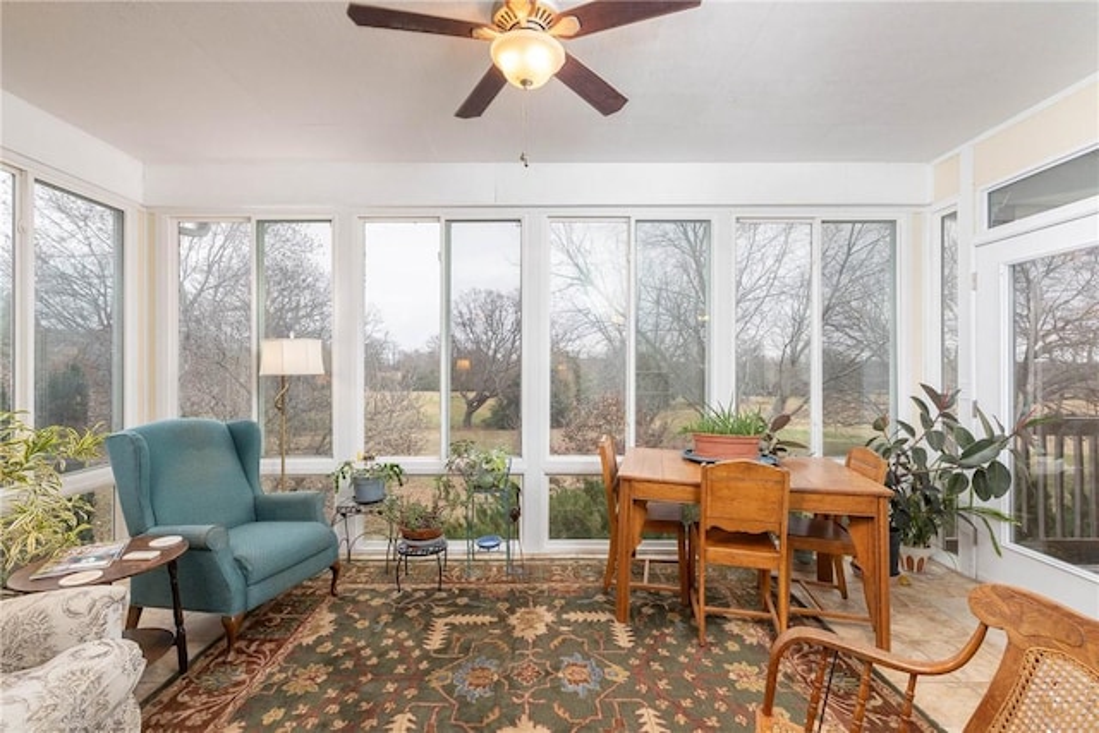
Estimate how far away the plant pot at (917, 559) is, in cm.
310.5
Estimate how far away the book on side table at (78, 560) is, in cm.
197.1
